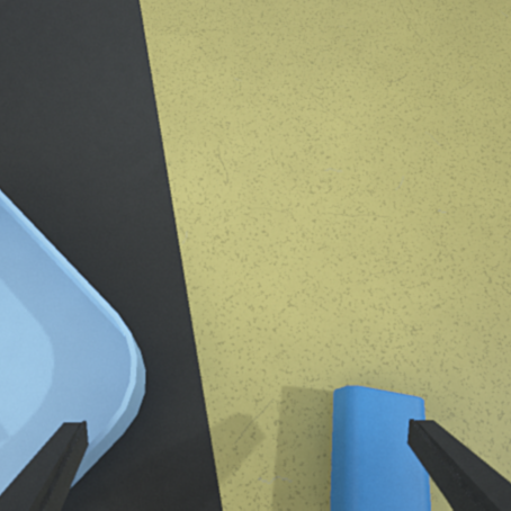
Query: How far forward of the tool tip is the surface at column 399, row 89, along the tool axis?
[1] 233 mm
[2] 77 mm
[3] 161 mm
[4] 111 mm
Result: 3
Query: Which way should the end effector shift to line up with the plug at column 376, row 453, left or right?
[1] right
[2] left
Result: 1
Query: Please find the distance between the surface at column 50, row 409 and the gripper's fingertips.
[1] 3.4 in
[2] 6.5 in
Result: 1
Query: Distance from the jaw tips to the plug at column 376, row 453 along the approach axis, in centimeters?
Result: 1.2 cm
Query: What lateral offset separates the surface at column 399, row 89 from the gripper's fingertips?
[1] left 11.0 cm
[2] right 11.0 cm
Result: 2
